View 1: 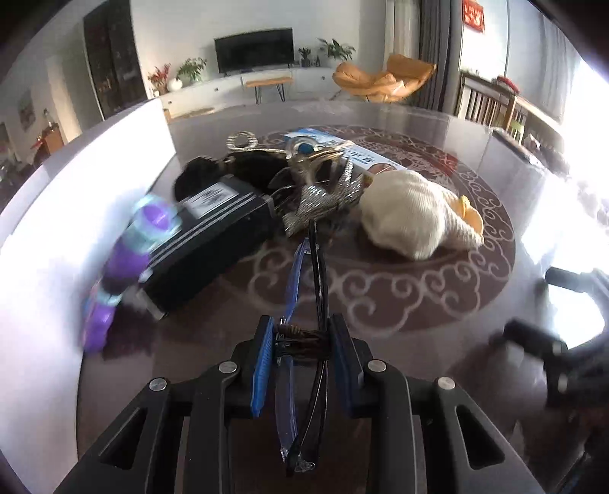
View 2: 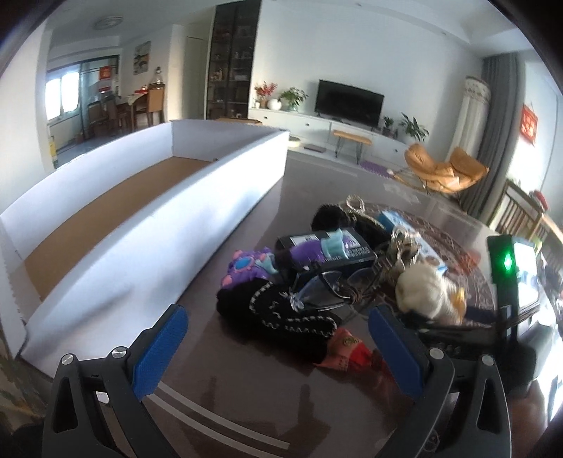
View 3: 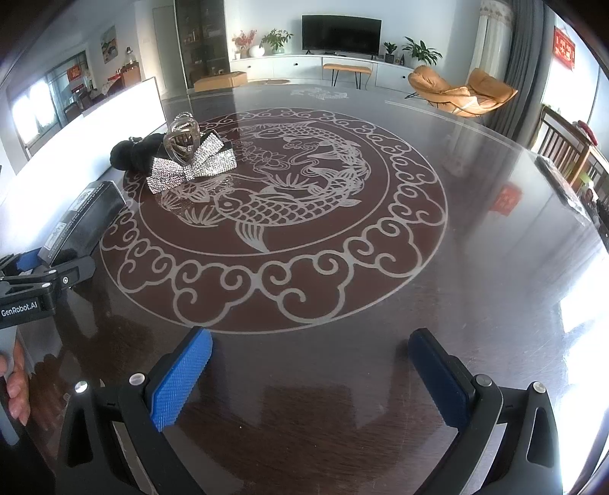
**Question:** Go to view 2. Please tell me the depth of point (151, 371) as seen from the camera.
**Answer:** 6.5 cm

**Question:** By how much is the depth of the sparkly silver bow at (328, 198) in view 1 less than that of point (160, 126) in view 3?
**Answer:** 12.7 cm

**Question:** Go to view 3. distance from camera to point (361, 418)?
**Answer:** 9.1 cm

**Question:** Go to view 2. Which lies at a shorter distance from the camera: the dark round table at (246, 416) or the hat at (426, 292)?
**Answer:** the dark round table

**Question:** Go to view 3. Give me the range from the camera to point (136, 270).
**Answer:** 13.7 cm

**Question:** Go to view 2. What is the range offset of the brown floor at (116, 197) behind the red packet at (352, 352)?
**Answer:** 18.9 cm

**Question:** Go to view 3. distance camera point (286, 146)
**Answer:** 22.7 cm

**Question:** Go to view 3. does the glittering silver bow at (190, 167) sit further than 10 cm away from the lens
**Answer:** yes

